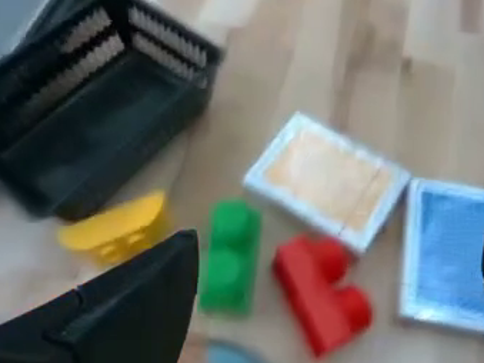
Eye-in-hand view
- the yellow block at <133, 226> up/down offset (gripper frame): 0.068 m down
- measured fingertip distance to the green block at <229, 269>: 0.156 m
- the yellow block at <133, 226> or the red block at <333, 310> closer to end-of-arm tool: The red block
